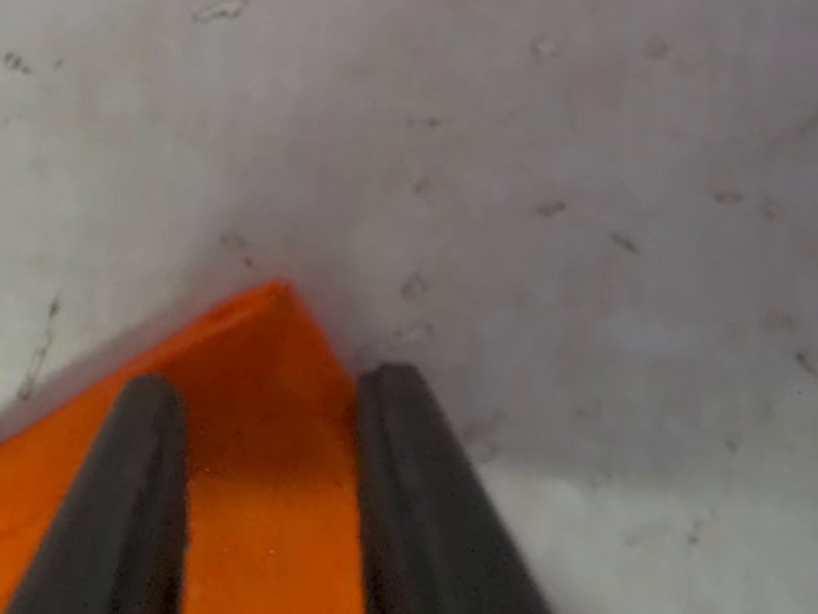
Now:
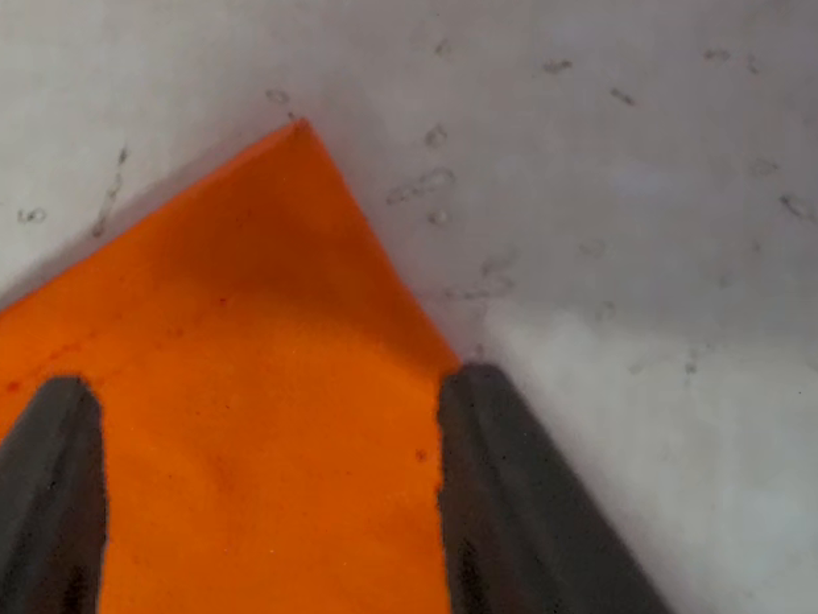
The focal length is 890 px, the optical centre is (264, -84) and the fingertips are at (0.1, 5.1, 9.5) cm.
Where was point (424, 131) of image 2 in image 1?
[400, 280]
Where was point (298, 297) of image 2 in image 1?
[266, 471]
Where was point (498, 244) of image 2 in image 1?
[482, 406]
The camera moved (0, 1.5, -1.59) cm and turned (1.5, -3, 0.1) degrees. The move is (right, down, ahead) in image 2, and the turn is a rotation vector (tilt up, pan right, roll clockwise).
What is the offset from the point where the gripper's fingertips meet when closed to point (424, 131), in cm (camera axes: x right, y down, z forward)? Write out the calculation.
Match in image 1: (400, 280)
Lens distortion: small
Corrected for the turn = (400, 280) rotated by (-1.5, 3, -0.1) degrees = (451, 311)
Shift in y = 311 - 131 = 180 px
Pixels from centre = 311 - (-84) = 395 px
Depth = (focal length × move down - pixels from centre × move ahead) / shift = (890 × 1.5 - 395 × (-1.59)) / 180 = (1335 - (-628.05)) / 180 = 1963.05 / 180 = 10.9 cm
Right of the camera = (x - centre x) × depth / focal length = (424 - 264) × 10.9 / 890 = 2.0 cm
Down from the camera = (y - centre y) × depth / focal length = (131 - (-84)) × 10.9 / 890 = 2.6 cm
From the fingertips = (right, down, depth) - fingertips = (2.0, 2.6, 10.9) - (0.1, 5.1, 9.5) = (1.9, -2.5, 1.4) cm
Between the fingers? no
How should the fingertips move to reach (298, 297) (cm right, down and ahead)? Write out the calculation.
Match in image 1: (266, 471)
Lens distortion: small
Corrected for the turn = (266, 471) rotated by (-1.5, 3, -0.1) degrees = (314, 505)
Shift in y = 505 - 297 = 208 px
Pixels from centre = 505 - (-84) = 589 px
Depth = (focal length × move down - pixels from centre × move ahead) / shift = (890 × 1.5 - 589 × (-1.59)) / 208 = (1335 - (-936.51)) / 208 = 2271.51 / 208 = 10.9 cm
Right of the camera ≈ 0.4 cm
Down from the camera ≈ 4.4 cm
From the fingertips = (right, down, depth) - fingertips = (0.4, 4.4, 10.9) - (0.1, 5.1, 9.5) = (0.3, -0.7, 1.4) cm
Between the fingers? no
